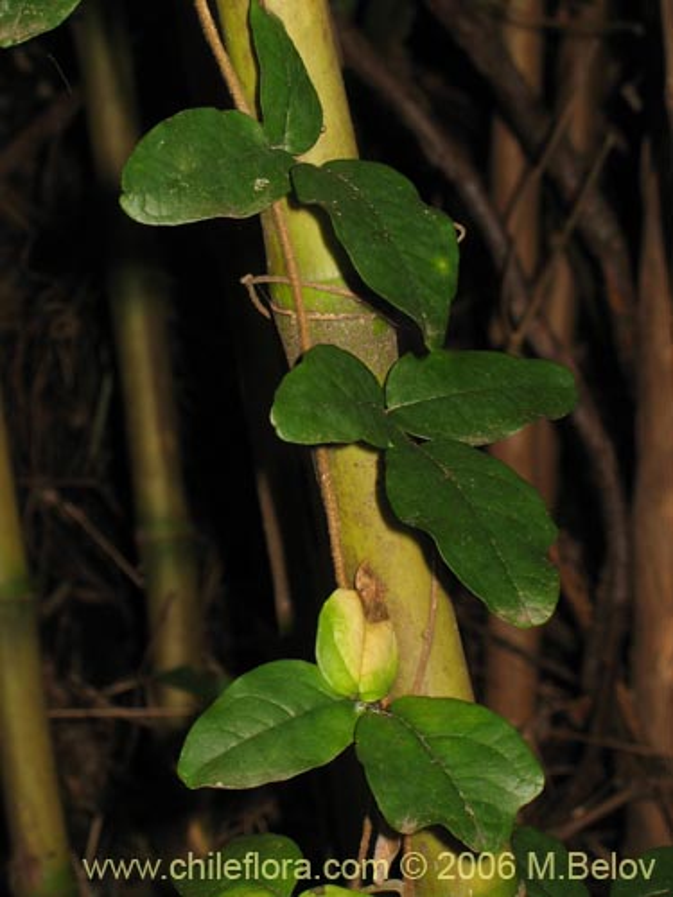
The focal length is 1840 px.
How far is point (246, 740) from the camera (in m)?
0.424
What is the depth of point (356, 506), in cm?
45.4
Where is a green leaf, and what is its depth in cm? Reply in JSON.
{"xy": [447, 768], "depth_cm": 42.5}
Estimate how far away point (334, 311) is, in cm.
45.1
